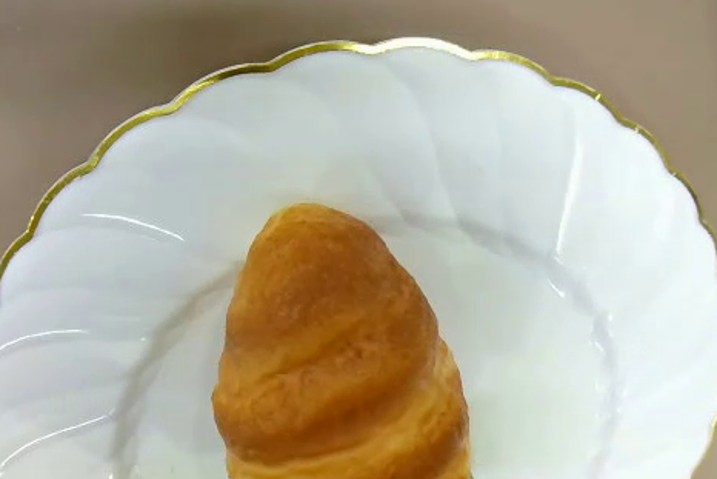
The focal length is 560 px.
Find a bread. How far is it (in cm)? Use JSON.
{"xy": [343, 424], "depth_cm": 9.8}
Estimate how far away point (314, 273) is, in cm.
9.7
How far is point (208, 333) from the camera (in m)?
0.123
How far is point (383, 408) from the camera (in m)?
0.099
